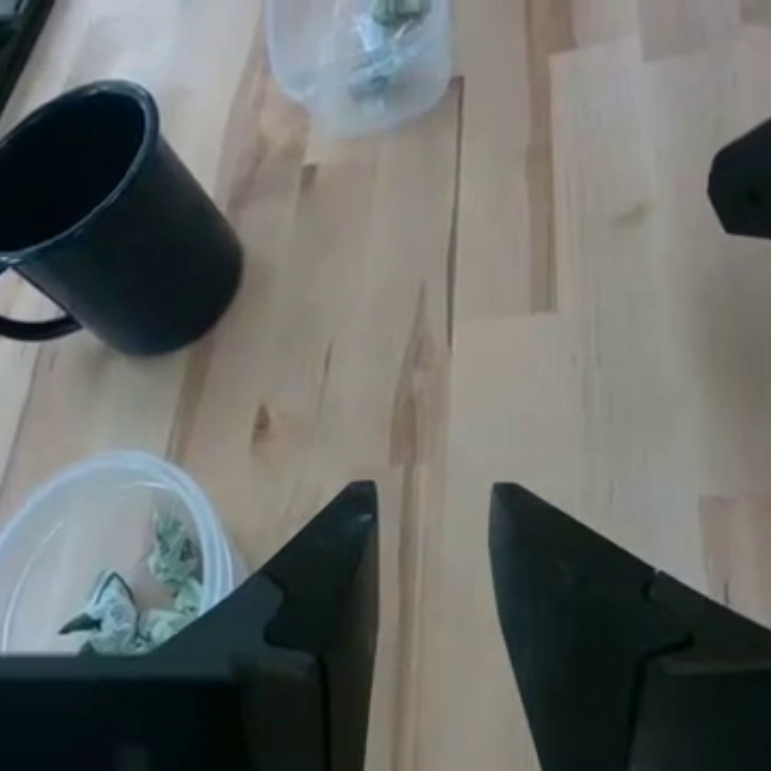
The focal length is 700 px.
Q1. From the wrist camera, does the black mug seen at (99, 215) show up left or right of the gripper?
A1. Left.

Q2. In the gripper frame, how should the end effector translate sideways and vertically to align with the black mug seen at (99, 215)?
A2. 4.6 inches left; 1.1 inches up.

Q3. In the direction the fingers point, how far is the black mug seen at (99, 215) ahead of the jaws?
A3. Roughly 7.0 inches.

